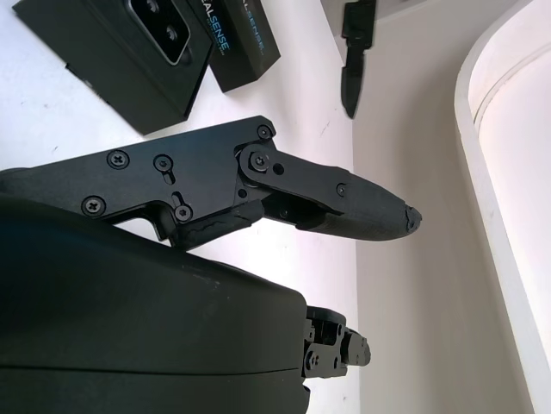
> Does the spot at (x=404, y=316) appear deeper in the image than the spot at (x=42, y=80)?
Yes.
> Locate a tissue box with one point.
Not in frame.
> how far between the box at pixel (x=128, y=61) and the spot at (x=225, y=129)
Report lengths in centimeters. Round it.
Approximately 12 cm.
> Let me check the distance from the spot at (x=117, y=168) to the spot at (x=471, y=335). Report lengths in centimeters. Round it.
Approximately 66 cm.
